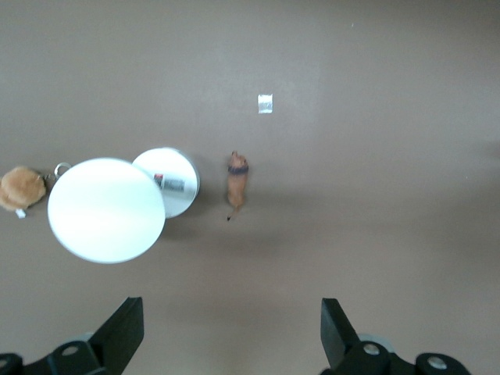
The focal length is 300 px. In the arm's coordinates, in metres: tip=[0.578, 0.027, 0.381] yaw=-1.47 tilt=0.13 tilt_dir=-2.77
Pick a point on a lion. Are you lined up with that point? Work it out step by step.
Lion: pixel (237, 177)
Where the gripper would land: (238, 186)
Error right in the image ≈ 0.000 m
Error up in the image ≈ 0.016 m
Image right, in the arm's axes = (cos(yaw), sin(yaw)) = (cos(-1.47), sin(-1.47)) = (0.101, -0.995)
Image up, in the arm's axes = (-sin(yaw), cos(yaw)) = (0.995, 0.101)
Move = error right · image right + error up · image up = 0.000 · (0.101, -0.995) + 0.016 · (0.995, 0.101) = (0.016, 0.002) m
New position = tip + move = (0.578, 0.027) + (0.016, 0.002) = (0.594, 0.029) m
Length of the move = √(0.016² + 0.002²) = 0.016 m
Lined up (within 0.02 m)? 0.016 < 0.02, so yes
